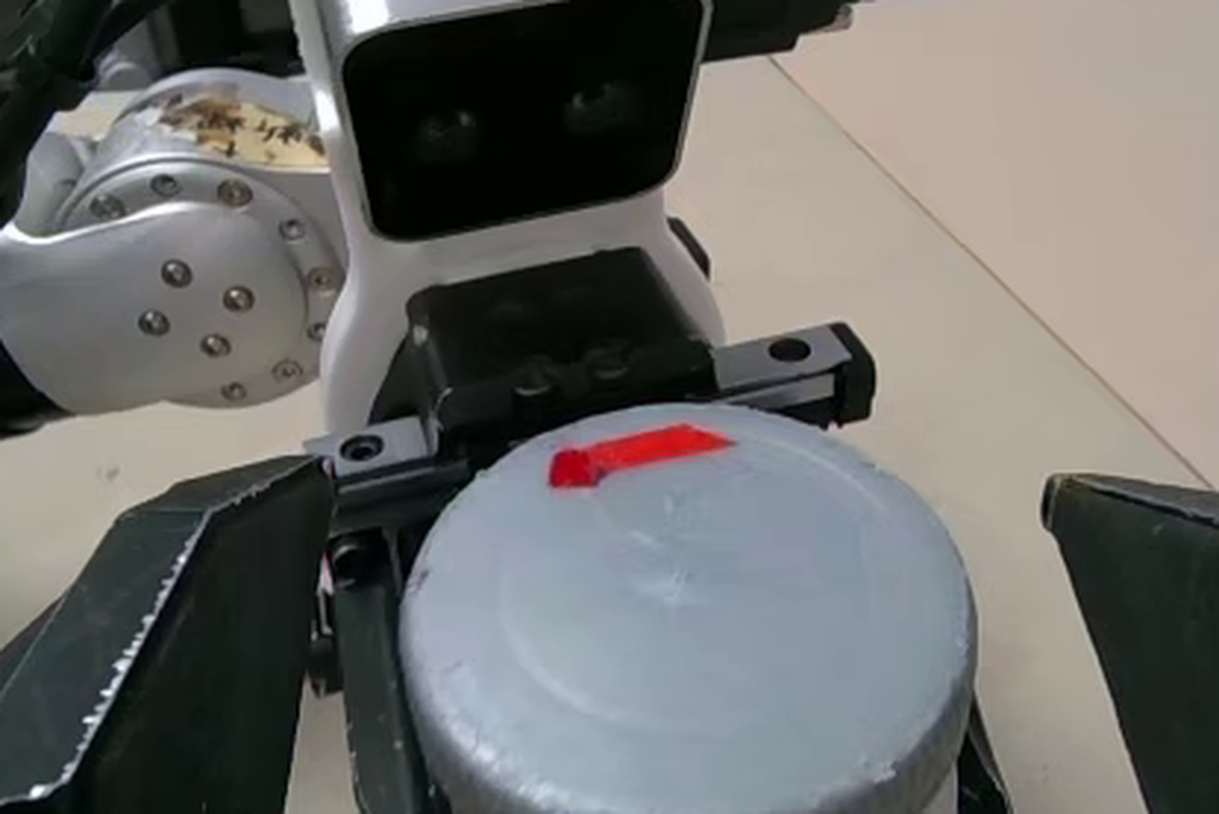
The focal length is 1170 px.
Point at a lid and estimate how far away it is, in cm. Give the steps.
Pixel: (682, 633)
Edge pixels: (403, 656), (973, 656)
Size in pixels = 973 - 403 = 570 px
Physical size: about 4.5 cm
Distance from the camera = focal length * physical size / size in pixels = 1170 * 4.5 / 570 = 9.2 cm
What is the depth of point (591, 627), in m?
0.090
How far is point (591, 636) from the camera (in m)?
0.090
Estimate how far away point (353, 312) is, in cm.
16.2
